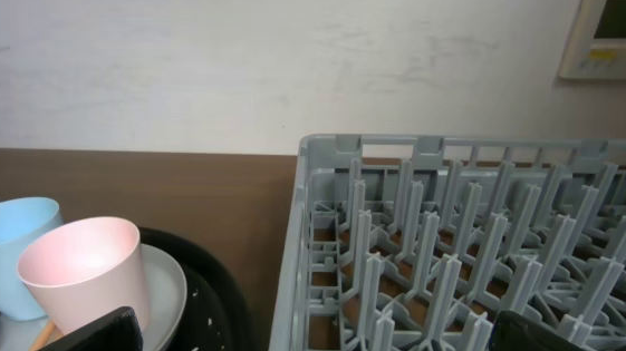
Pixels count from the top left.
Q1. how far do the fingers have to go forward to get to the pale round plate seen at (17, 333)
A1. 14.1 centimeters.

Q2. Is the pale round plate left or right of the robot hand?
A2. Left.

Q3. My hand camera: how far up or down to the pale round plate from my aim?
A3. Down 14.9 centimeters.

